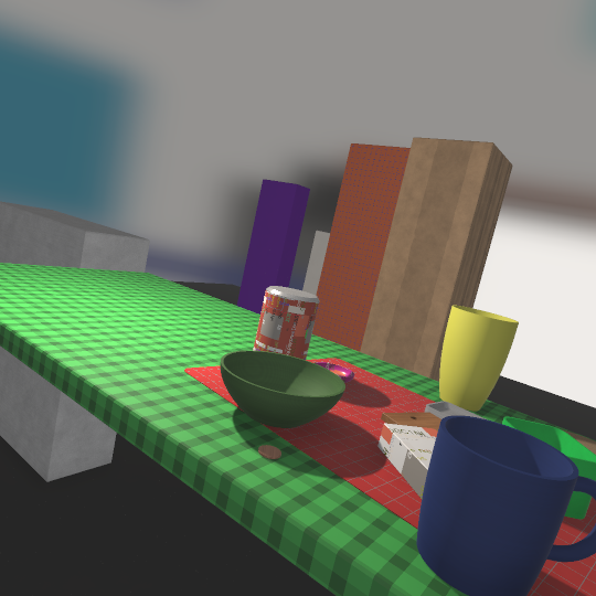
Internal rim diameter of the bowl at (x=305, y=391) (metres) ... 0.126m
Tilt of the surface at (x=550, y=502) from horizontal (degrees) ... 89 deg
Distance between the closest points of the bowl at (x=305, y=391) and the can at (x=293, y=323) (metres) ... 0.057m
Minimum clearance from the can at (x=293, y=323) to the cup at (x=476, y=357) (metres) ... 0.192m
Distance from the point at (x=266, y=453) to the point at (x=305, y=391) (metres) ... 0.134m
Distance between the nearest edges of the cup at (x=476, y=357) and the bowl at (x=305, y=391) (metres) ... 0.222m
